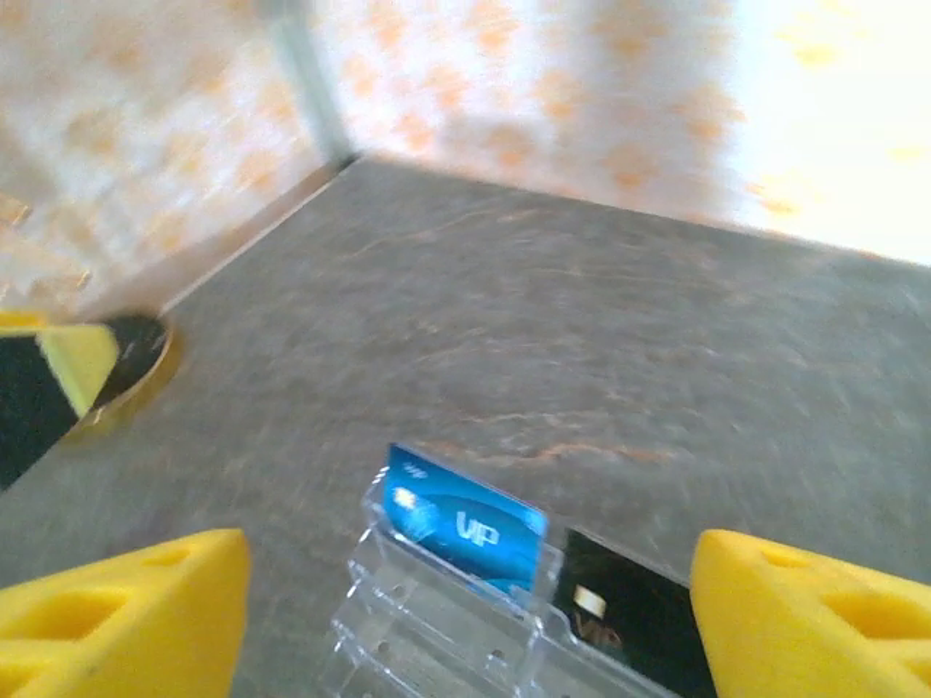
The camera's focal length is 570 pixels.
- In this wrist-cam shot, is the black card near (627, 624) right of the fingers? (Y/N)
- Y.
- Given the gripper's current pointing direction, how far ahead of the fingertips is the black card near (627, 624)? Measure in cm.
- 8.3 centimeters from the fingertips.
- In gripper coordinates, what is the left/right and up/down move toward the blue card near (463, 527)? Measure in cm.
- It's 0.4 centimeters left and 12.1 centimeters down.
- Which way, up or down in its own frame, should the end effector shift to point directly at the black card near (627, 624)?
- You'd move down.
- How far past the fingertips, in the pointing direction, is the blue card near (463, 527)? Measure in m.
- Close to 0.133 meters.
